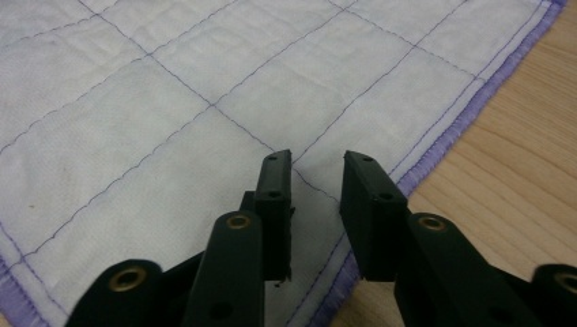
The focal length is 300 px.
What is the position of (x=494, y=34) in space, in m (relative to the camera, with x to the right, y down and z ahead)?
(0.118, -0.073, 0.168)

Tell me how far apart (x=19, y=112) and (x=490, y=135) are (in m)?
0.21

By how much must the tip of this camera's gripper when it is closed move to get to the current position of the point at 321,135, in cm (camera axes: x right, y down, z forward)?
(0.6, -1.9, 1.6)

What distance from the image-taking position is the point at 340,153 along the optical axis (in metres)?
0.12

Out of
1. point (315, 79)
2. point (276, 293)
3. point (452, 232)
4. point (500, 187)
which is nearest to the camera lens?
point (452, 232)

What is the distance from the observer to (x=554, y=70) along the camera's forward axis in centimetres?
15.7

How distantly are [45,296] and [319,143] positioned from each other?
0.11 m

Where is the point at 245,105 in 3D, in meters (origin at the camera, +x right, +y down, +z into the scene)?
(-0.019, -0.026, 0.135)

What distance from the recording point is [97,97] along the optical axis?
13.3cm

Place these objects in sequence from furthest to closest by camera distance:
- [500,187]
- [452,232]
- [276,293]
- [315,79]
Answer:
[315,79] > [500,187] > [276,293] > [452,232]

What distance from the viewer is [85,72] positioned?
0.14 metres

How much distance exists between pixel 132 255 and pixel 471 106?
0.16m

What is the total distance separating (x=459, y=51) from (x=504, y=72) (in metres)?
0.03

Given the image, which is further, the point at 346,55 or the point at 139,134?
the point at 346,55

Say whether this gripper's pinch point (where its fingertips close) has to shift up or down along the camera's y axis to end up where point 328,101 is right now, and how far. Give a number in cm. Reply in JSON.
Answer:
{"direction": "up", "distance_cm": 3.5}

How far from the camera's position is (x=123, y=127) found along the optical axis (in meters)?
0.13

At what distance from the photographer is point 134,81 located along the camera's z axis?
139 millimetres

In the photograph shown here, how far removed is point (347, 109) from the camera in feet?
0.45

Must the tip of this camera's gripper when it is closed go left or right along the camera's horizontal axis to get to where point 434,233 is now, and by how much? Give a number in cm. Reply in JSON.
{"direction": "right", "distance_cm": 2.1}

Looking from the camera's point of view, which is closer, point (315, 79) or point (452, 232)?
point (452, 232)

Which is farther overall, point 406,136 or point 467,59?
point 467,59

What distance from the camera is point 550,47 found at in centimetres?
16.5

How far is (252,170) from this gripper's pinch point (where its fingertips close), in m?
0.02

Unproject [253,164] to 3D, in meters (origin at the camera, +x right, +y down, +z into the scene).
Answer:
(-0.014, 0.000, 0.121)

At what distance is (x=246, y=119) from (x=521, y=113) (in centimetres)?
13.1

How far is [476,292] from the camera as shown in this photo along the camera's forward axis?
1.80 inches

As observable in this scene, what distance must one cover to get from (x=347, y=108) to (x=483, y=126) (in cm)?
6.4
